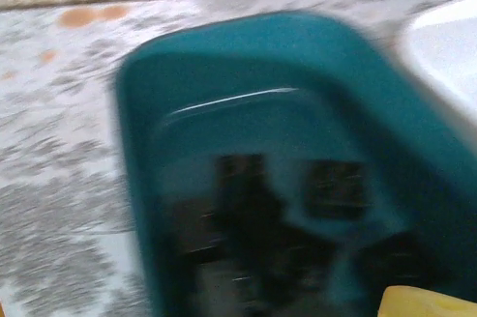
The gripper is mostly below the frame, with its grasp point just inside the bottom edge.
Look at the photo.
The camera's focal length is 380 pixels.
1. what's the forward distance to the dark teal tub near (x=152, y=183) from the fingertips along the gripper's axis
14.7 cm
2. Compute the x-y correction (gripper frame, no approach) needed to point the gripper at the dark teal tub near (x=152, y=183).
left by 2.2 cm, down by 4.1 cm
